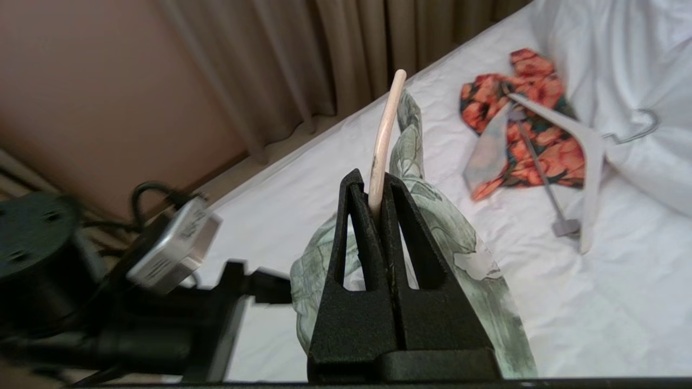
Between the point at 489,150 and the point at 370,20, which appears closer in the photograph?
the point at 489,150

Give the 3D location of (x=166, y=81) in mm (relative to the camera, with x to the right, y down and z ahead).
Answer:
(-814, -517, 1557)

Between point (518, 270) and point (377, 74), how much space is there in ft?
4.524

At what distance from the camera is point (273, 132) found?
203.5cm

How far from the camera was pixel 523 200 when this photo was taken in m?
0.784

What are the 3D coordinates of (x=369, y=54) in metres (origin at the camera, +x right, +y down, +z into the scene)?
(0.111, -0.711, 1.745)

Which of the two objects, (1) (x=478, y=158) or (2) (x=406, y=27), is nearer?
(1) (x=478, y=158)

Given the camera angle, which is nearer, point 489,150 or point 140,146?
point 489,150

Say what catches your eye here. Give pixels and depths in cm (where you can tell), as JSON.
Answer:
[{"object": "thick white hanger", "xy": [586, 157]}, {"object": "orange floral garment", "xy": [512, 129], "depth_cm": 85.6}]

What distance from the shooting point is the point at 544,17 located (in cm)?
98.5

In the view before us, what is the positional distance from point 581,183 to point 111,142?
5.673 feet

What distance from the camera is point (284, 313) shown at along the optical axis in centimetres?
74.2

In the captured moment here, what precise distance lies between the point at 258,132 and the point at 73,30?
0.926m

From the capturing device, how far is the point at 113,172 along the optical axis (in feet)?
5.144

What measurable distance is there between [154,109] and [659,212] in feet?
5.911

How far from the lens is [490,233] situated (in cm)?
75.7

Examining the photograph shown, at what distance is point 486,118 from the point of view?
89.4 centimetres

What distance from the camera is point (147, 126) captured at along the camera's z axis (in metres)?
1.590
